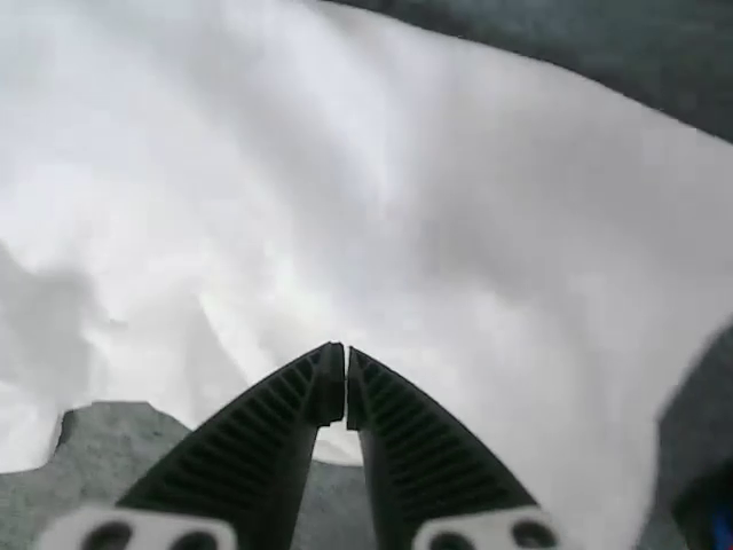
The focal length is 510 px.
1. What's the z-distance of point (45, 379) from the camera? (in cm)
18.7 cm.
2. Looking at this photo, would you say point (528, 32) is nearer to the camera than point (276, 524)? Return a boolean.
False
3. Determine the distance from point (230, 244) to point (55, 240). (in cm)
5.5 cm.
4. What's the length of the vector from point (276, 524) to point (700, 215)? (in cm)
14.2 cm.
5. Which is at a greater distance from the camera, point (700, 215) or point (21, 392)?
Point (21, 392).
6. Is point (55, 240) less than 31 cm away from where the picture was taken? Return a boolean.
True
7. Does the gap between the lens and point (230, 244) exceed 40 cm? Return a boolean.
False
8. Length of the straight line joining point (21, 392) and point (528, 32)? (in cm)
20.8 cm.
